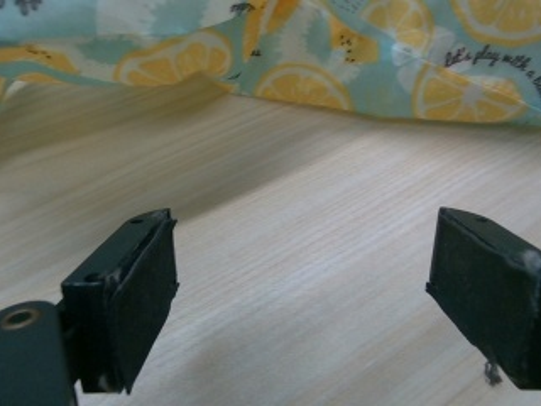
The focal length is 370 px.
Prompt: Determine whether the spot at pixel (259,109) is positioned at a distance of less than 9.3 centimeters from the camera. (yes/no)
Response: no

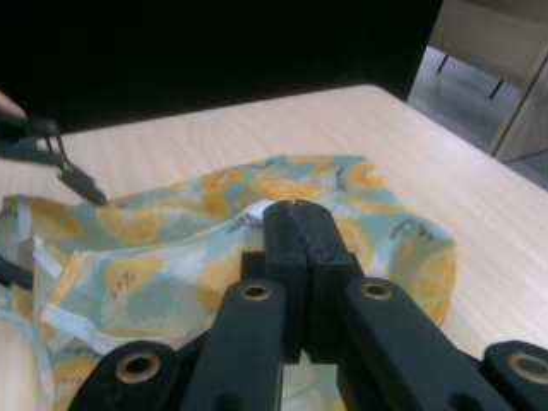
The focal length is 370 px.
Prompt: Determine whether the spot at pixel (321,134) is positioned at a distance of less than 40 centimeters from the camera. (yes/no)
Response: no

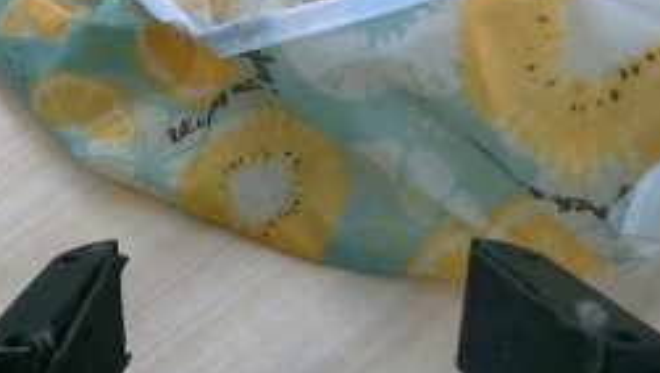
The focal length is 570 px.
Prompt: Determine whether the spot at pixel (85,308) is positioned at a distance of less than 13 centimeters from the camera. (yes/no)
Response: yes

